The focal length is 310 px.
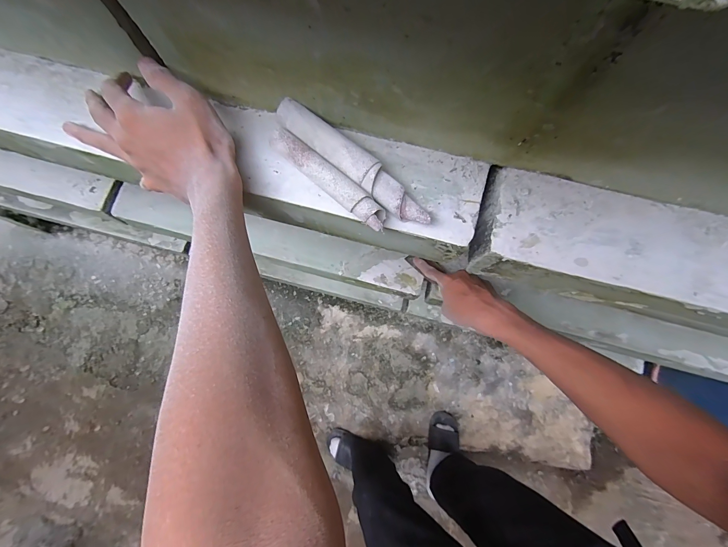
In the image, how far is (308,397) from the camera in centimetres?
130.1

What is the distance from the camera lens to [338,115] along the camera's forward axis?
0.29 metres

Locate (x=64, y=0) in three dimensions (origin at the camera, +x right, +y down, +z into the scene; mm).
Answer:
(-231, -210, 243)

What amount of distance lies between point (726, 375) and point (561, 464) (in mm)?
873

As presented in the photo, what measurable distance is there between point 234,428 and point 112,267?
162.5 cm

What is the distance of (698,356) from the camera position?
1.720 feet

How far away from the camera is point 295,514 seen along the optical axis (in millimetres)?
140

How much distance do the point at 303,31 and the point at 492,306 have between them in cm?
34.6

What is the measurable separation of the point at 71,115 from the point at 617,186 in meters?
0.53

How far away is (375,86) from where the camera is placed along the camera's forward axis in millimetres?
243

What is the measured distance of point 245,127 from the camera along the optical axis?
310 millimetres

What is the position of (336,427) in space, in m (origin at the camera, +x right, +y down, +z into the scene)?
(-0.109, 0.611, 1.250)

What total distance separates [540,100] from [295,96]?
7.74 inches

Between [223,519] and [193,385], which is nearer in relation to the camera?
[223,519]

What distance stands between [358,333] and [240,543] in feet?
3.96

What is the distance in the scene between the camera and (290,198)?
29.4 cm

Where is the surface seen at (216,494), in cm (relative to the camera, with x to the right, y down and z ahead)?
(-6.2, 9.3, 13.3)

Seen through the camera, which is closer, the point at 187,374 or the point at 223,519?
the point at 223,519

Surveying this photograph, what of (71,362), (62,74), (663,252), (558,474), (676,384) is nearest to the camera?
(663,252)

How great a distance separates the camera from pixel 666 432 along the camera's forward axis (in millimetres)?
280

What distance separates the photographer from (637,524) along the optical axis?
1118 mm

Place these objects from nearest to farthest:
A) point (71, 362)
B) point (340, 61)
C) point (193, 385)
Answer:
point (193, 385) → point (340, 61) → point (71, 362)
